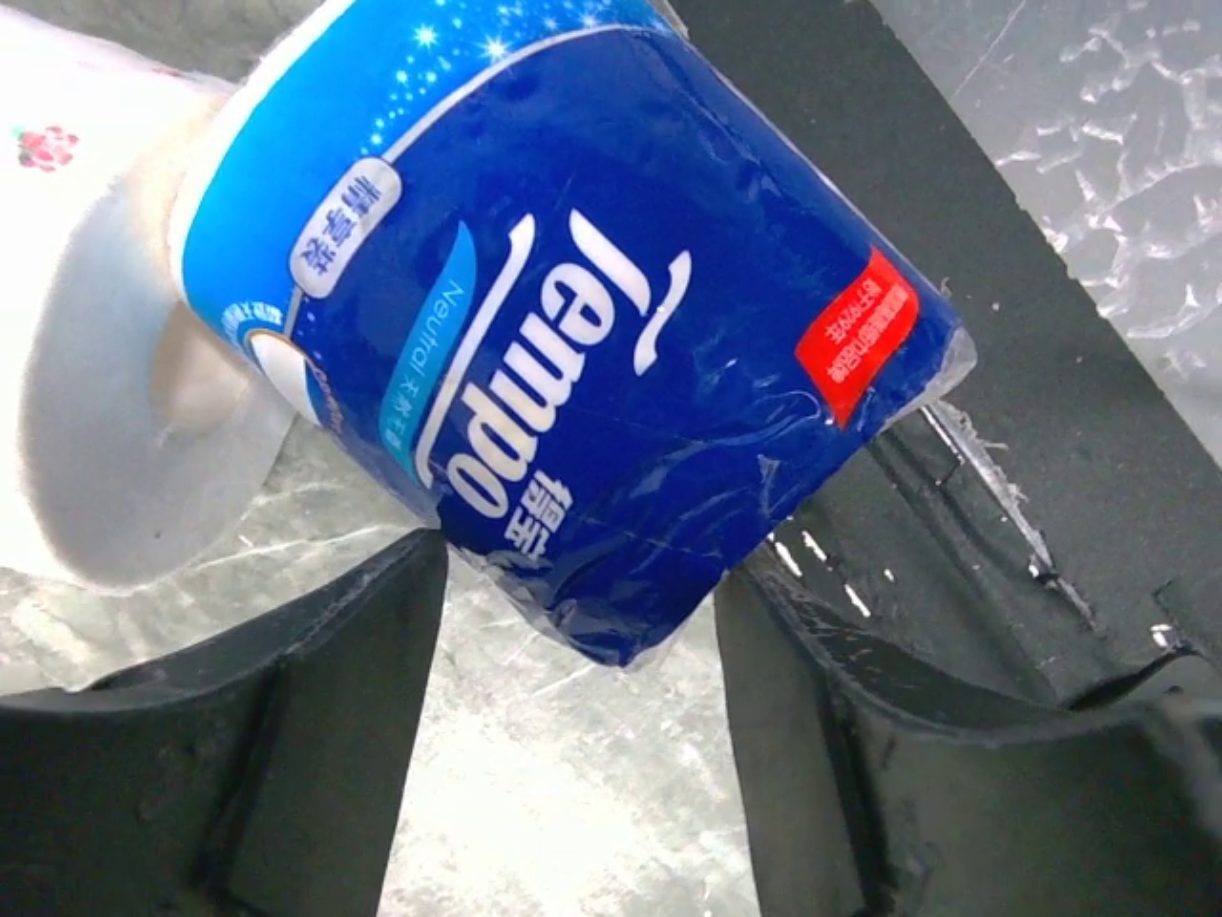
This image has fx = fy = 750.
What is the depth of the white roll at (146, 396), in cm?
14.9
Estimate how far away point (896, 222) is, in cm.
20.9
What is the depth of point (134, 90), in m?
0.124
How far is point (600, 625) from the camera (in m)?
0.130
